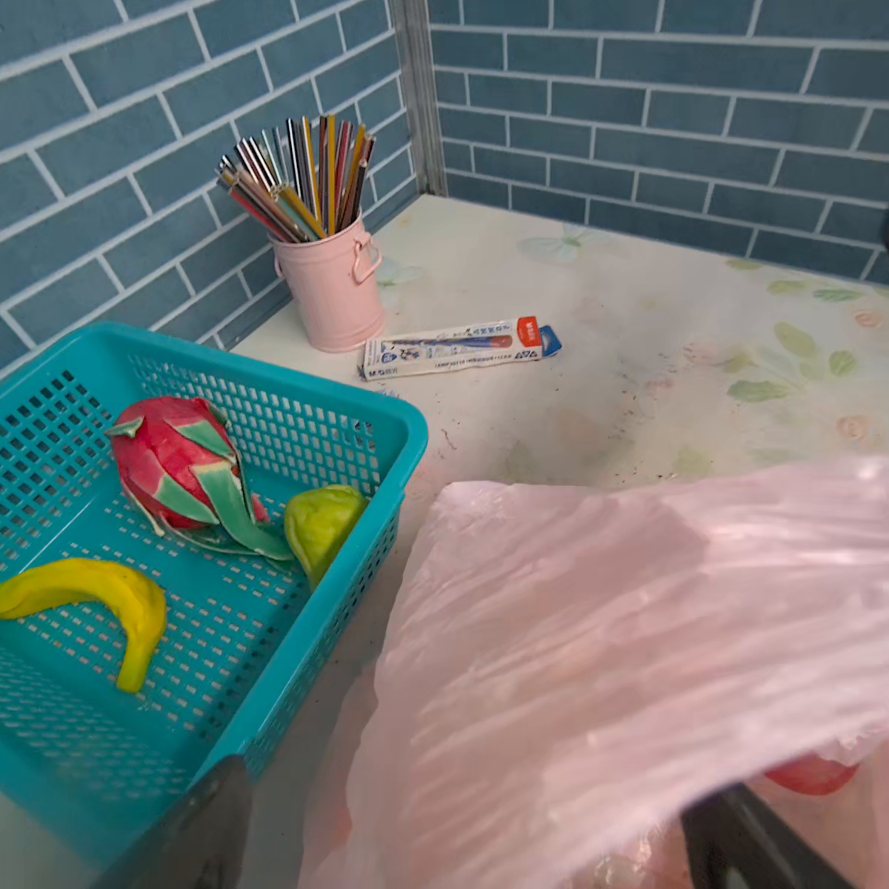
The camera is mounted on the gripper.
If the image is cropped to the columns between its right edge and the yellow banana at pixel <67, 581>'s center, is the green fruit at pixel <319, 516>'s center inside the crop?
yes

Hauling the dragon fruit at pixel <176, 455> over to the green fruit at pixel <319, 516>, which side of the dragon fruit at pixel <176, 455> is the leading side, left or right?
right

If you had to point to where the dragon fruit at pixel <176, 455> is, would you point left or right of centre?
left

